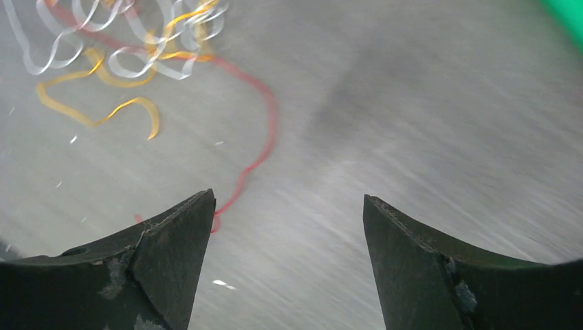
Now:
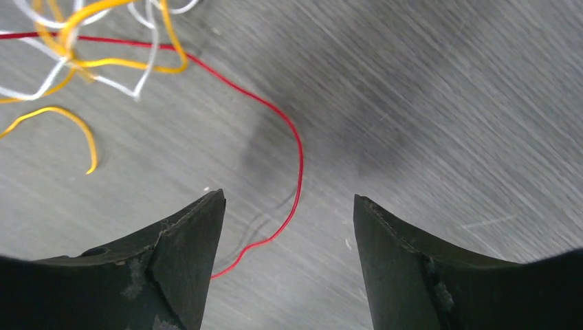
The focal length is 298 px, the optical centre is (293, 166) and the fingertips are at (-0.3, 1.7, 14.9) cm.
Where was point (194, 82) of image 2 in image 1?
[218, 72]
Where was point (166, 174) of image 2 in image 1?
[196, 135]
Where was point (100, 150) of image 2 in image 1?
[160, 123]
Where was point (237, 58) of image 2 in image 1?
[247, 54]
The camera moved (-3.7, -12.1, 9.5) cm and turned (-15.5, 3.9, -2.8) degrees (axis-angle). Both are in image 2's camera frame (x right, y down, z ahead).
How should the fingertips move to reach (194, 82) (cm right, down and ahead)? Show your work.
Same point in image 1: (218, 72)
Lens distortion: small
Corrected for the turn = (218, 72) rotated by (15.5, -3.9, 2.8) degrees = (191, -36)
Parallax in y = -36 − 82 = -118 px
Pixels from centre = -36 − 166 = -202 px
Depth = (focal length × move down − pixels from centre × move ahead) / parallax = (298 × (-12.1) − (-202) × 9.5) / (-118) = (-3605.8 − (-1919)) / (-118) = -1686.8 / (-118) = 14.3 cm
Right of the camera = (x − centre x) × depth / focal length = (194 − 293) × 14.3 / 298 = -4.8 cm
Down from the camera = (y − centre y) × depth / focal length = (82 − 166) × 14.3 / 298 = -4.0 cm
From the fingertips = (right, down, depth) − fingertips = (-4.8, -4.0, 14.3) − (-0.3, 1.7, 14.9) = (-4.5, -5.7, -0.6) cm
Would the fingertips close on that exact spot? no
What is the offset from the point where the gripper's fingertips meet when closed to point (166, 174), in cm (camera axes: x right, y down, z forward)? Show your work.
Same point in image 1: (196, 135)
Lens distortion: small
Corrected for the turn = (196, 135) rotated by (15.5, -3.9, 2.8) degrees = (169, 41)
Parallax in y = 41 − 174 = -133 px
Pixels from centre = 41 − 166 = -125 px
Depth = (focal length × move down − pixels from centre × move ahead) / parallax = (298 × (-12.1) − (-125) × 9.5) / (-133) = (-3605.8 − (-1187.5)) / (-133) = -2418.3 / (-133) = 18.2 cm
Right of the camera = (x − centre x) × depth / focal length = (166 − 293) × 18.2 / 298 = -7.8 cm
Down from the camera = (y − centre y) × depth / focal length = (174 − 166) × 18.2 / 298 = 0.5 cm
From the fingertips = (right, down, depth) − fingertips = (-7.8, 0.5, 18.2) − (-0.3, 1.7, 14.9) = (-7.5, -1.2, 3.3) cm
Would the fingertips close on that exact spot? no
